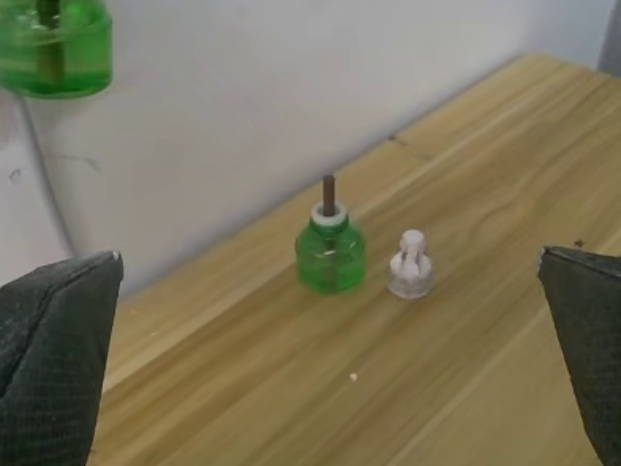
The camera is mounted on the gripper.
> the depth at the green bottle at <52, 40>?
Approximately 19.8 centimetres.
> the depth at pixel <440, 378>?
Approximately 33.5 centimetres.
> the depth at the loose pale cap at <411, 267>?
Approximately 37.5 centimetres.
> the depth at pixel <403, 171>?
Approximately 48.9 centimetres.
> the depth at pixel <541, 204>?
Approximately 44.7 centimetres.
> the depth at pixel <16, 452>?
Approximately 6.3 centimetres.
